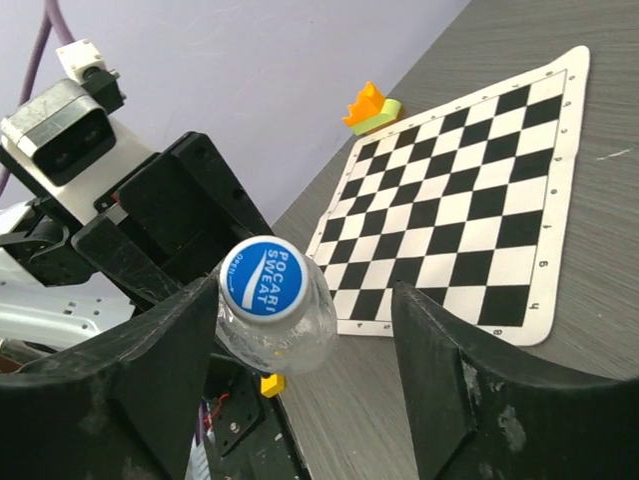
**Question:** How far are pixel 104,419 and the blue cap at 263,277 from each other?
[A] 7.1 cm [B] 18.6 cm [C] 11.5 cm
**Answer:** A

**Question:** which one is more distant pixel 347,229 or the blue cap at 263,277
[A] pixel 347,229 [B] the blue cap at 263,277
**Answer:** A

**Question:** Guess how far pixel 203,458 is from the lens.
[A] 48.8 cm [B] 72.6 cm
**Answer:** A

